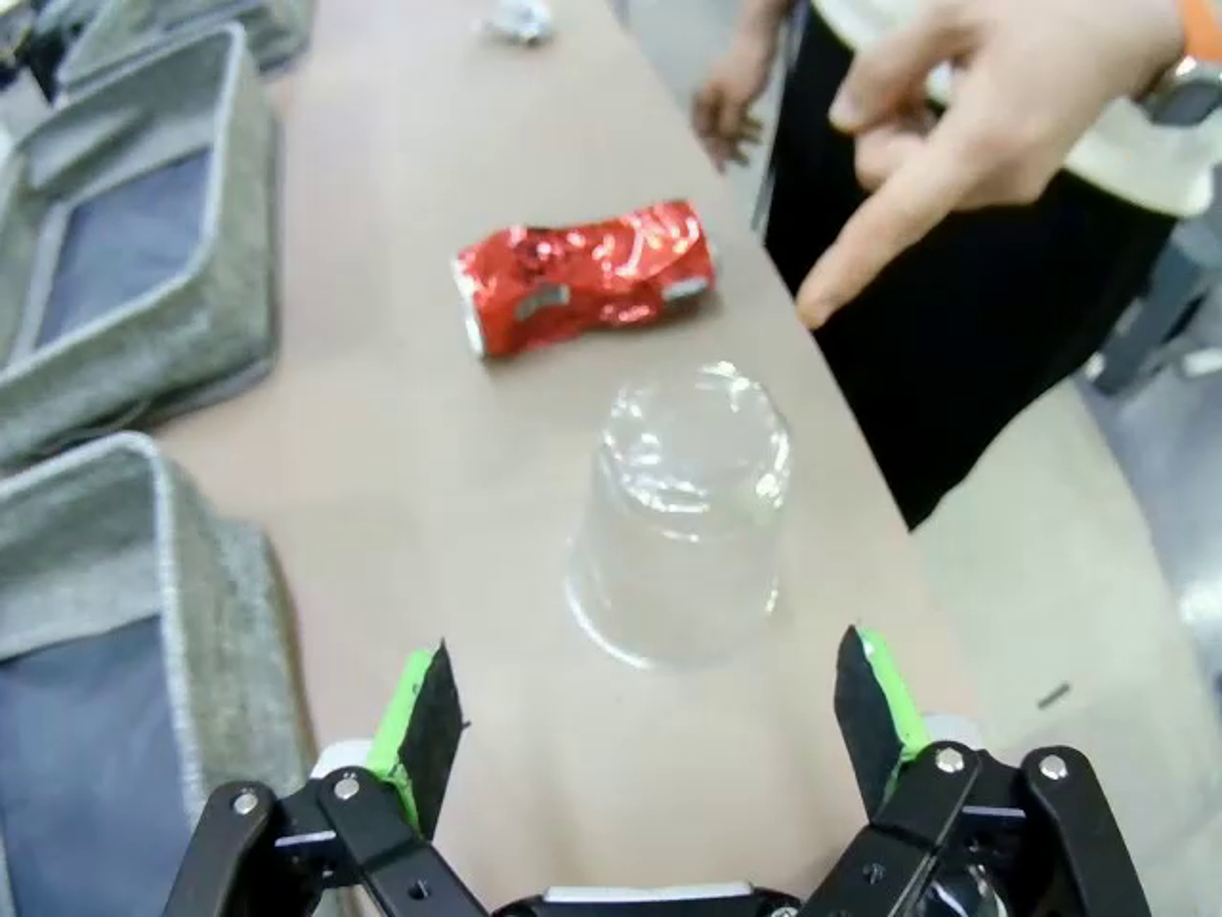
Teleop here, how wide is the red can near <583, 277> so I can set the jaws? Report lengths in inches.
2 inches.

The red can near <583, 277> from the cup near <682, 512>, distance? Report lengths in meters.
0.17 meters.

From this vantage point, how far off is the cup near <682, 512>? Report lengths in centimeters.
19 centimeters.

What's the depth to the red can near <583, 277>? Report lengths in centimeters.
32 centimeters.

